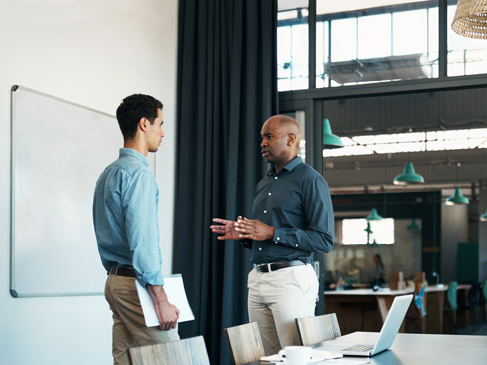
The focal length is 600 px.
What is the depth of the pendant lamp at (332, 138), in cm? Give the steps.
Endpoints: (325, 118), (325, 149)
Physical span ≈ 32.0 cm
Apparent span = 149 − 118 = 31 px
Depth = focal length × physical span ÷ apparent span = 600 × 32.0 ÷ 31 = 619.4 cm
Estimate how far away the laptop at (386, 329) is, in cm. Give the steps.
Endpoints: (322, 350), (411, 294)
Physical span ≈ 36.3 cm
Apparent span = √((411 − 322)² + (350 − 294)²) = 105 px
Depth = focal length × physical span ÷ apparent span = 600 × 36.3 ÷ 105 = 207.4 cm
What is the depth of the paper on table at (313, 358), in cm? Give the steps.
Endpoints: (260, 357), (343, 357)
Physical span ≈ 26.4 cm
Apparent span = 343 − 260 = 83 px
Depth = focal length × physical span ÷ apparent span = 600 × 26.4 ÷ 83 = 190.8 cm
